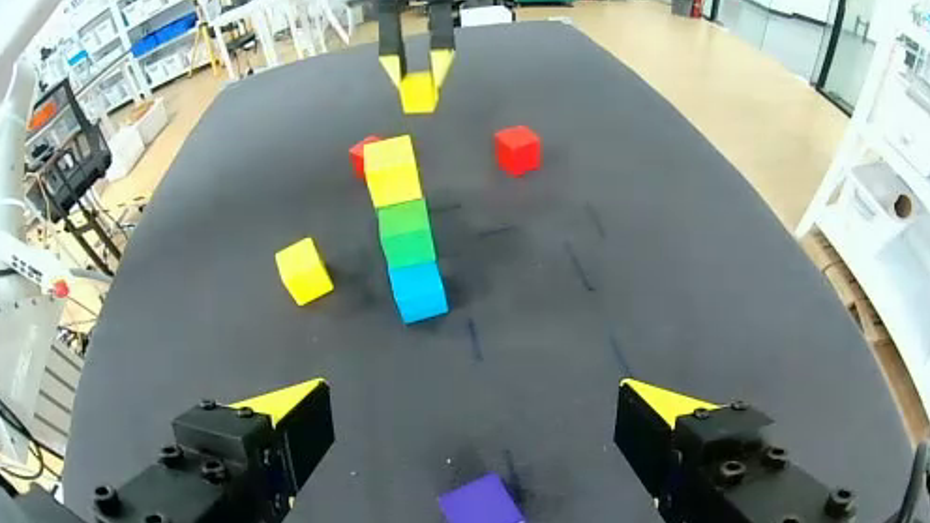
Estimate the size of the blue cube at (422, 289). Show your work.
Actual size ~ 3.1 cm
Edge pixels: (394, 297), (443, 285)
Size in pixels = sqrt((443 - 394)**2 + (297 - 285)**2) = 50 px
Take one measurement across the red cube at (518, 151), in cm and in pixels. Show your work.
Actual size ~ 4.5 cm
Edge pixels: (518, 126), (518, 175)
Size in pixels = 175 - 126 = 49 px
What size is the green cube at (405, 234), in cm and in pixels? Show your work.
Actual size ~ 3.7 cm
Edge pixels: (400, 205), (411, 265)
Size in pixels = sqrt((411 - 400)**2 + (265 - 205)**2) = 61 px
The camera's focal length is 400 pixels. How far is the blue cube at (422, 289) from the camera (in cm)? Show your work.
Depth = focal length * actual size / size in pixels = 400 * 3.1 / 50 = 24.8 cm
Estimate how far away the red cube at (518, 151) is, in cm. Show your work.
Depth = focal length * actual size / size in pixels = 400 * 4.5 / 49 = 36.7 cm
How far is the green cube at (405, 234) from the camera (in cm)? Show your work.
Depth = focal length * actual size / size in pixels = 400 * 3.7 / 61 = 24.3 cm
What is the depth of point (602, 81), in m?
0.48
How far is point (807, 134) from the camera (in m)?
1.85
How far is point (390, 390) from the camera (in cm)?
22.1
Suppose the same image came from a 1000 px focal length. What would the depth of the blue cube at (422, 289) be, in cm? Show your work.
Depth = focal length * actual size / size in pixels = 1000 * 3.1 / 50 = 62.0 cm
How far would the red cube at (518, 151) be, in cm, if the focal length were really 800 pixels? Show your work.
Depth = focal length * actual size / size in pixels = 800 * 4.5 / 49 = 73.5 cm
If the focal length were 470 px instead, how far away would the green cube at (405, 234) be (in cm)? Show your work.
Depth = focal length * actual size / size in pixels = 470 * 3.7 / 61 = 28.5 cm
